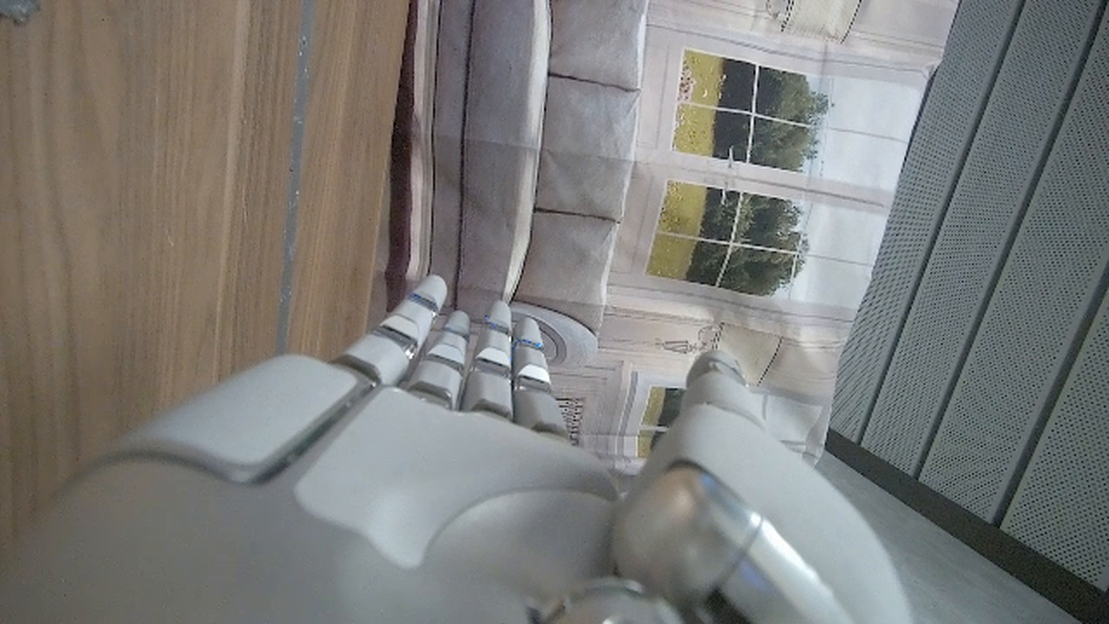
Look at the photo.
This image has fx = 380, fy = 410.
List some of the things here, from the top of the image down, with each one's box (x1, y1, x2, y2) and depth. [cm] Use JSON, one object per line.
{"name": "grey perforated panel", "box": [832, 0, 1022, 442], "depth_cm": 119.3}
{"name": "grey perforated panel", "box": [863, 0, 1100, 473], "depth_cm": 118.7}
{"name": "grey perforated panel", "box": [556, 397, 586, 445], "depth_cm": 71.8}

